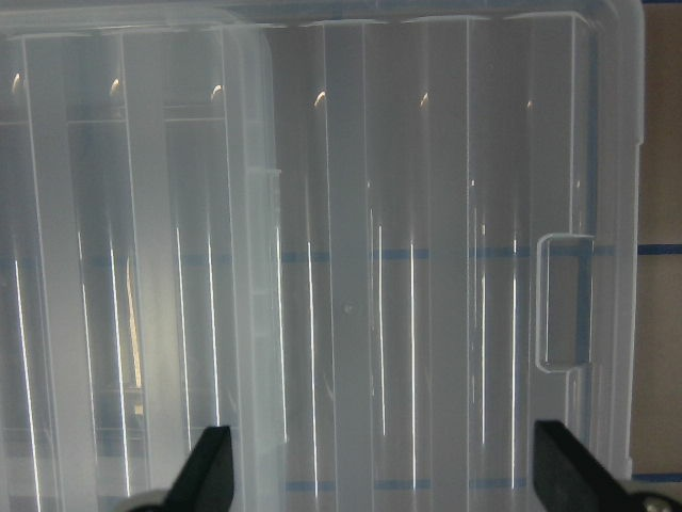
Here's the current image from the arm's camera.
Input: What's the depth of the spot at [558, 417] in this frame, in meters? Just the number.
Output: 0.505
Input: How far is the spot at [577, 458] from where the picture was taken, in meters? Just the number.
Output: 0.125
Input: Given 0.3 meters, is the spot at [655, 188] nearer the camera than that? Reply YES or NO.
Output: NO
